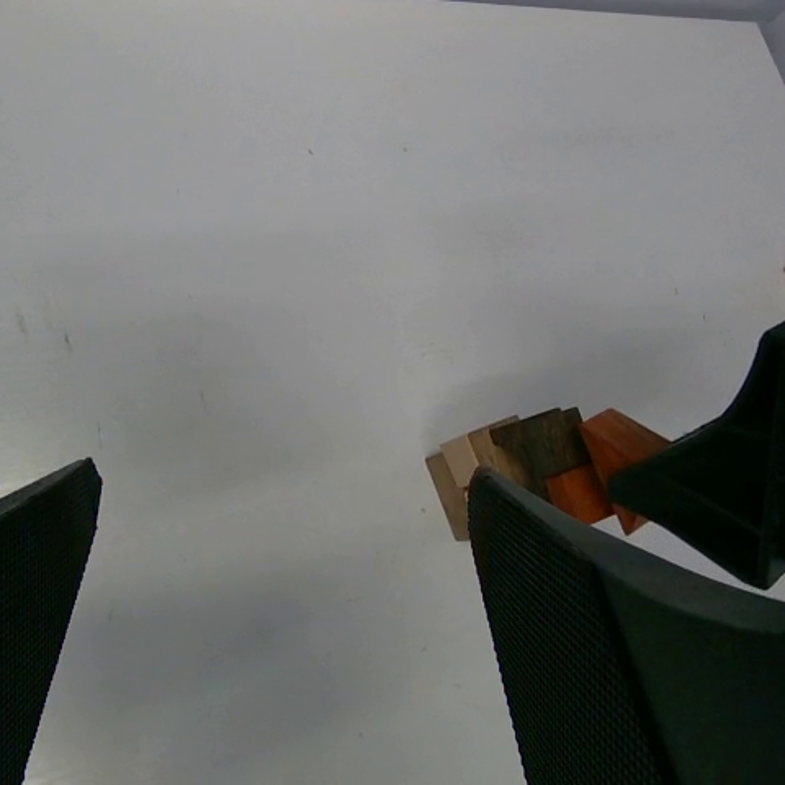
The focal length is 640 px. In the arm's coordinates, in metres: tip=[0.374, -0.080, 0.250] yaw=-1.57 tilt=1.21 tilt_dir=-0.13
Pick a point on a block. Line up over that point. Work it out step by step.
Block: at (622, 442)
Going straight down, the gripper lands at: (162, 544)
Error right in the image ≈ 0.200 m
Error up in the image ≈ 0.045 m
Image right, in the arm's axes = (cos(yaw), sin(yaw)) = (cos(-1.57), sin(-1.57)) = (0.001, -1.000)
Image up, in the arm's axes = (-sin(yaw), cos(yaw)) = (1.000, 0.001)
Move = error right * image right + error up * image up = 0.200 * (0.001, -1.000) + 0.045 * (1.000, 0.001) = (0.045, -0.200) m
Goal = tip + move = (0.374, -0.080) + (0.045, -0.200) = (0.419, -0.280) m
Distance to move = sqrt(0.045^2 + (-0.200)^2) = 0.205 m
Already lined up (within 0.02 m)? 0.205 >= 0.02, so no
